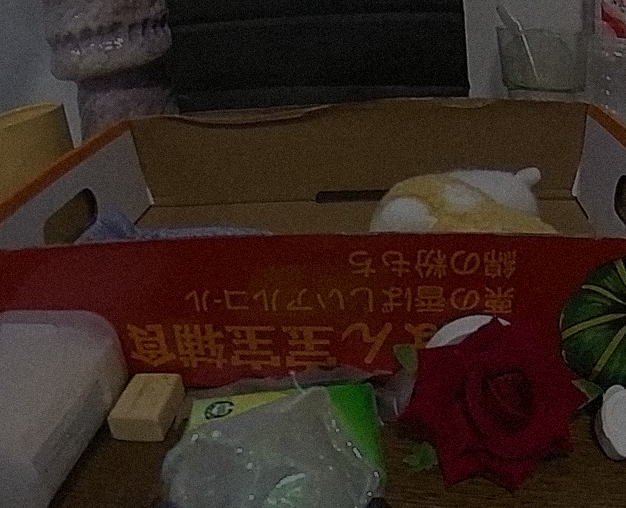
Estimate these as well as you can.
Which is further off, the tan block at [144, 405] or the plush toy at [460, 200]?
plush toy

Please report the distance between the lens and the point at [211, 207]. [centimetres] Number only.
46.7

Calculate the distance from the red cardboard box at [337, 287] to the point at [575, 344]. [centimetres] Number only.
9.2

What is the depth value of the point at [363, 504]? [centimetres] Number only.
12.0

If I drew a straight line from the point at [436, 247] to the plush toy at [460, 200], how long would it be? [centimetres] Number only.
7.4

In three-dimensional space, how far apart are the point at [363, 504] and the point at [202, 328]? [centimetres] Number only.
14.1

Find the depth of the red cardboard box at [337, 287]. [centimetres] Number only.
23.3

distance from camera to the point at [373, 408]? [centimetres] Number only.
22.0

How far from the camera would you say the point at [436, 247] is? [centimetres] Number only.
22.1

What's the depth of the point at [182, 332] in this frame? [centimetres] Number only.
25.1

